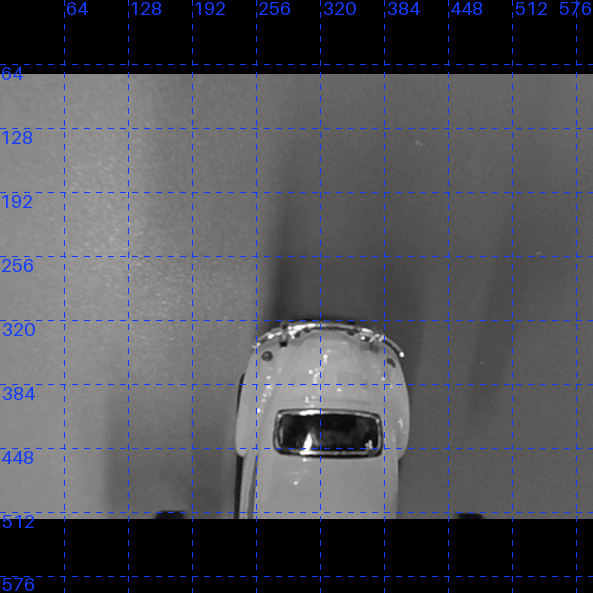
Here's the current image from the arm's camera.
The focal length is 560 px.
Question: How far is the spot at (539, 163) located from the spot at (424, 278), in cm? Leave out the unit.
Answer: 4.6

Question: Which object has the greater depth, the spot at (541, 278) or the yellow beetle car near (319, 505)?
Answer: spot at (541, 278)

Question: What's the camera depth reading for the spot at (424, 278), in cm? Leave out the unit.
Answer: 15.7

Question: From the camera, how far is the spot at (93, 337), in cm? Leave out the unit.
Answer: 15.7

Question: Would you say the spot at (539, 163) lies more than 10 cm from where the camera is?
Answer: Yes.

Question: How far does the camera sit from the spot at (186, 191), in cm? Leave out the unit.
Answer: 15.2

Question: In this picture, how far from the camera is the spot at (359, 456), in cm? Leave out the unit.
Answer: 12.4

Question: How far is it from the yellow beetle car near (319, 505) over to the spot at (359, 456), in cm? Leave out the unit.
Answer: 1.4

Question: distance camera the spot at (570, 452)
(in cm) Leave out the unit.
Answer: 16.5

